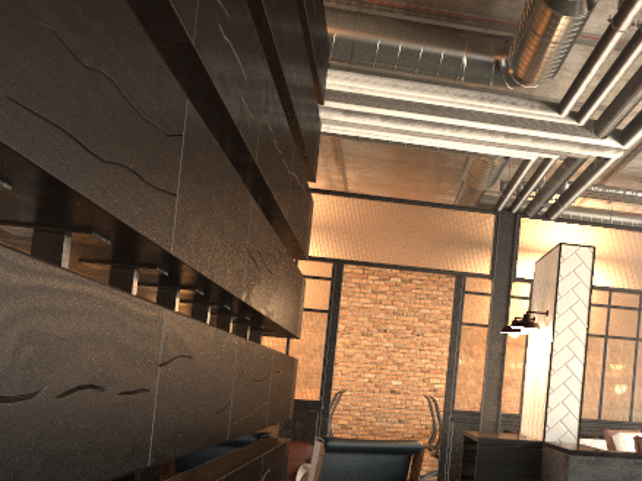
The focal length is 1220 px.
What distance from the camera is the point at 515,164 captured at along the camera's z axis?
10754 mm

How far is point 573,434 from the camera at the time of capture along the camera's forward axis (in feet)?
25.5

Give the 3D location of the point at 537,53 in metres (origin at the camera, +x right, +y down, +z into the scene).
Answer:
(1.00, -0.92, 6.05)

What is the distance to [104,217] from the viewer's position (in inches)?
78.2

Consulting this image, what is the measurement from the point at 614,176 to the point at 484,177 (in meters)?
1.63

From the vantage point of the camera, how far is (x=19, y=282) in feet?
5.02

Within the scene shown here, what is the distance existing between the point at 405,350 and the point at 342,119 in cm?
796

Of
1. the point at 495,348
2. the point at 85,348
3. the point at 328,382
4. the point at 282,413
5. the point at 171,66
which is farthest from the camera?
the point at 328,382

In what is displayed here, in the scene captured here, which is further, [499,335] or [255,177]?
[499,335]

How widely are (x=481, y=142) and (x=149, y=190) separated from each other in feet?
19.8

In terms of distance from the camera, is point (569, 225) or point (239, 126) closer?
point (239, 126)

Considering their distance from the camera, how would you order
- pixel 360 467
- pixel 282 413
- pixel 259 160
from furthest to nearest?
pixel 360 467, pixel 282 413, pixel 259 160

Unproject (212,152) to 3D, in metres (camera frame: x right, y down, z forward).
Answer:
(-0.21, -0.18, 2.88)

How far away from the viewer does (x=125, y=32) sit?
1939 millimetres

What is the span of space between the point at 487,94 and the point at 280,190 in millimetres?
2841

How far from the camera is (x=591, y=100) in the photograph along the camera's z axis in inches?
263

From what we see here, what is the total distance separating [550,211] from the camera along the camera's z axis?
35.1 ft

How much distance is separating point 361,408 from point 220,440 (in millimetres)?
12238

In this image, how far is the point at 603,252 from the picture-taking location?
10.9 meters

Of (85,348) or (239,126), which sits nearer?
(85,348)

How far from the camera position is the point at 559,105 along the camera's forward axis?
698 centimetres

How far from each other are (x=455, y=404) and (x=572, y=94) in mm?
5777

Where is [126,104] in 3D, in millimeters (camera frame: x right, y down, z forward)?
(-254, -189, 1987)
